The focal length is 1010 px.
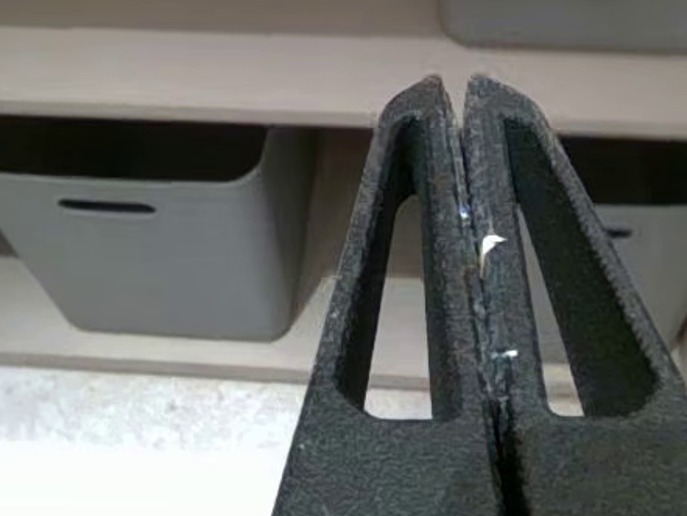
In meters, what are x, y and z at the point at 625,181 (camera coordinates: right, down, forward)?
(0.235, -0.065, 0.837)

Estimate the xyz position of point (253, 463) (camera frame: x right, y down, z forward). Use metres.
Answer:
(-0.087, 0.195, 1.013)

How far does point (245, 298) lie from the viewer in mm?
950

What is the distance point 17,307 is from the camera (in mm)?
1069

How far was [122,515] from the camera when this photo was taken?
994 millimetres

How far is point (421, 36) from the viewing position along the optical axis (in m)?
0.694

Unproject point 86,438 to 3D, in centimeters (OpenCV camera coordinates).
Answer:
(-25.2, 17.4, 103.3)

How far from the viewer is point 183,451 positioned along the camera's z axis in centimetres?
102.2

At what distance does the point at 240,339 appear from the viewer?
3.394ft

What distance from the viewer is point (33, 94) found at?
688 mm

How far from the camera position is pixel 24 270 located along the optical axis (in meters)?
1.088

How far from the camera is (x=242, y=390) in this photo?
105.1 cm

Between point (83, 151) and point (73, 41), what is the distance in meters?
0.225
